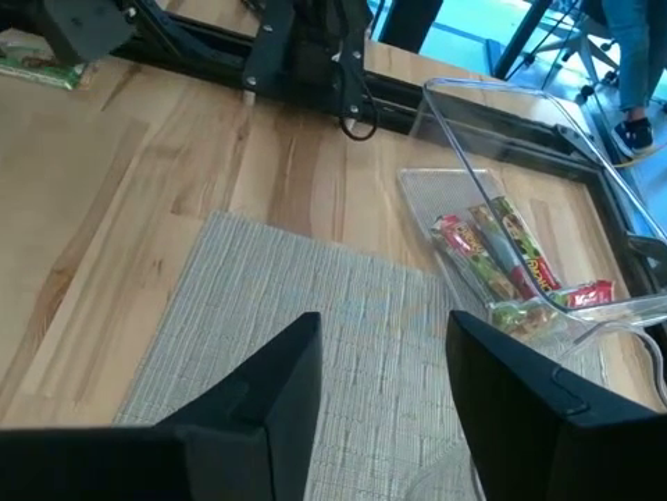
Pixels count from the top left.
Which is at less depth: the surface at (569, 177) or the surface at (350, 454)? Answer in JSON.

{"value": "surface at (350, 454)"}

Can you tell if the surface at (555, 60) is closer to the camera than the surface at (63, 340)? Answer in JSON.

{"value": false}

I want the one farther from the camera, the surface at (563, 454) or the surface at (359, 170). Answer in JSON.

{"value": "surface at (359, 170)"}

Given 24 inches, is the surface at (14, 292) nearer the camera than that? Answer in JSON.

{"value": true}

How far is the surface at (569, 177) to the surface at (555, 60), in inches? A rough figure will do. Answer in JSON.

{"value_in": 105}

